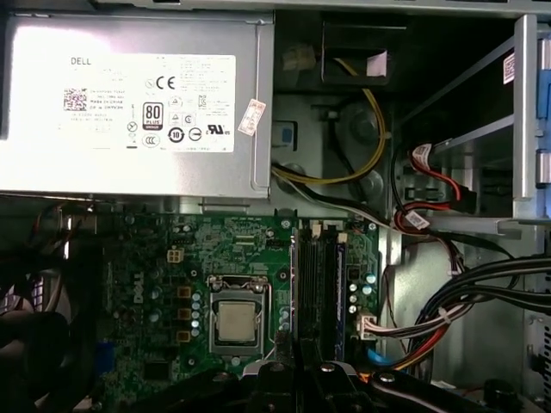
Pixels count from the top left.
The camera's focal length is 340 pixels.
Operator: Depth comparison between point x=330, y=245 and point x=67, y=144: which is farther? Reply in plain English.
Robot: Between point x=67, y=144 and point x=330, y=245, the one that lies farther from the camera is point x=330, y=245.
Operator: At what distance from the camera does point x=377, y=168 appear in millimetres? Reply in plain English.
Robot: Seen from the camera, point x=377, y=168 lies at a depth of 299 mm.
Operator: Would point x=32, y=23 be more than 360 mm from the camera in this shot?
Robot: no
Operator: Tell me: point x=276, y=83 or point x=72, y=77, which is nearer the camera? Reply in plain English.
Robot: Checking point x=276, y=83 against point x=72, y=77, the one with less depth is point x=72, y=77.
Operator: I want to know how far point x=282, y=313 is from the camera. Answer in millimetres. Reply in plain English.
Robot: The range from the camera to point x=282, y=313 is 285 mm.
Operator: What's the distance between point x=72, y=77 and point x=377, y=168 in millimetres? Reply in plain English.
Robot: In the real scene, point x=72, y=77 and point x=377, y=168 are separated by 235 mm, point to point.
